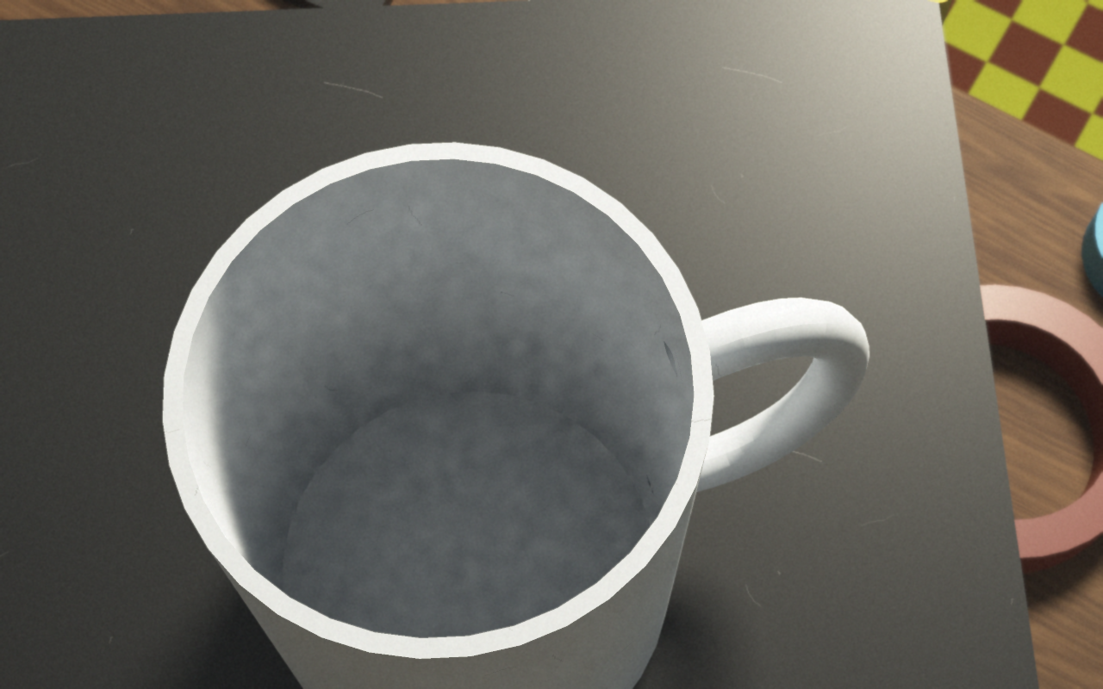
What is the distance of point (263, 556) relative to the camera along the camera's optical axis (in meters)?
0.345

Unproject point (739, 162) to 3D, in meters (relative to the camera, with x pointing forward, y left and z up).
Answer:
(0.413, -0.044, 0.043)

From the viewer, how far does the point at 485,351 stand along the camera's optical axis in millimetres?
364

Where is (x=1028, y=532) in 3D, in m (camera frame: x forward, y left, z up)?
(0.612, -0.166, -0.065)

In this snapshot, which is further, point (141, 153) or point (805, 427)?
point (141, 153)

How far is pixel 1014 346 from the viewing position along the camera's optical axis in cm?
66.2

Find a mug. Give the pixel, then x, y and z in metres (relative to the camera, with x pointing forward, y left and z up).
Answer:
(467, 420), at (0.384, 0.018, -0.017)

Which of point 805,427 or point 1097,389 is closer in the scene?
point 805,427

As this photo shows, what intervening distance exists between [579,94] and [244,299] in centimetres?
14.9

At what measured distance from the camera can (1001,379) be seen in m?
0.660

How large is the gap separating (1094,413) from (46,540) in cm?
40.8

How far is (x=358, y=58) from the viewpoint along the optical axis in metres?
0.423

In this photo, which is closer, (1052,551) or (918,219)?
(918,219)

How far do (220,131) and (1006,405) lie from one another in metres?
0.352

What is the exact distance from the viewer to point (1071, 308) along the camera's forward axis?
2.113ft

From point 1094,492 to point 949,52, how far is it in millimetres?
990

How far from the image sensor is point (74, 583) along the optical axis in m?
0.375

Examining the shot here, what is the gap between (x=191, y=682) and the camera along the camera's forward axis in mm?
367
